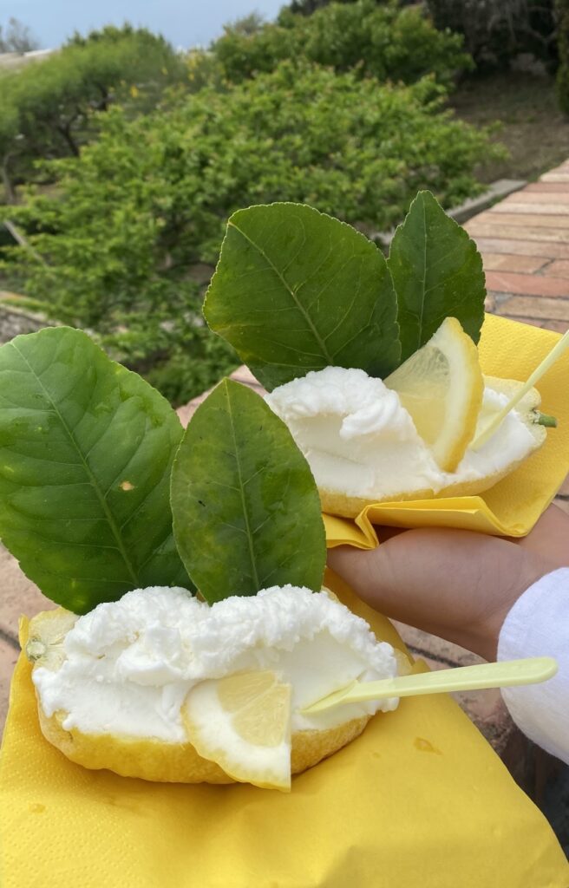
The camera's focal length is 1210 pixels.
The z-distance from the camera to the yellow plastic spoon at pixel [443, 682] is 0.38 m.
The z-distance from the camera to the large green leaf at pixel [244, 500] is 0.43 m.
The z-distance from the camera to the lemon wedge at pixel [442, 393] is 0.50 m.
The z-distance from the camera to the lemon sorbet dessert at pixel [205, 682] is 0.41 m.
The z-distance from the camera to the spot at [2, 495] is 0.43 m.
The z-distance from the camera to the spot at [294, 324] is 0.49 m.
